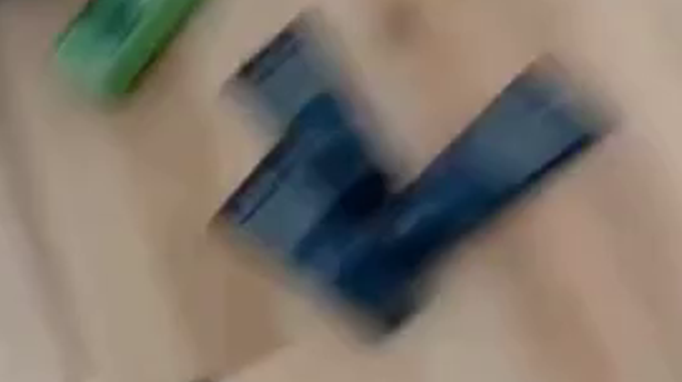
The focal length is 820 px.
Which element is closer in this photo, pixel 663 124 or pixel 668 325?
pixel 668 325

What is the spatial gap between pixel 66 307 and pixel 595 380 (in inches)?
9.57

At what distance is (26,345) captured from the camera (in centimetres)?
40.1

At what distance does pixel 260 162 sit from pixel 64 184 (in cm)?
10.1

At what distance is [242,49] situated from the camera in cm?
41.7

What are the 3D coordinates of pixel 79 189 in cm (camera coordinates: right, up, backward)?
(-12.1, -0.1, -42.1)

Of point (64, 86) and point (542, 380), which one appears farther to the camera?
point (64, 86)

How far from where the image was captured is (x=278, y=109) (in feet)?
1.262

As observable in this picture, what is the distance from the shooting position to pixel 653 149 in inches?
12.86

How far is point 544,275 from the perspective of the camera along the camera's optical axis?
325 mm

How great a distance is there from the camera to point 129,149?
16.49 inches

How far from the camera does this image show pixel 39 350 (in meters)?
0.398

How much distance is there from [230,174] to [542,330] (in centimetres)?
16.3

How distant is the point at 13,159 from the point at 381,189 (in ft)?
0.656

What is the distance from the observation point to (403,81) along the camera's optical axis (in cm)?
38.0

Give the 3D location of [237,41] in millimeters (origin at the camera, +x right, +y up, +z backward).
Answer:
(-47, 70, -420)

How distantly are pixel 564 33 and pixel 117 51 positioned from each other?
0.670 ft

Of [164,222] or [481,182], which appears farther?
[164,222]

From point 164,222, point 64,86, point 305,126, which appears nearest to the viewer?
point 305,126

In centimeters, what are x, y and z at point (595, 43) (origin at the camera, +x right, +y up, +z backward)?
(11.1, 6.5, -35.3)

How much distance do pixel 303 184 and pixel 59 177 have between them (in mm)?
135

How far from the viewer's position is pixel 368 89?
1.262 feet

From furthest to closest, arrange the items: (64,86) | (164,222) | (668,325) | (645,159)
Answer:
(64,86) → (164,222) → (645,159) → (668,325)
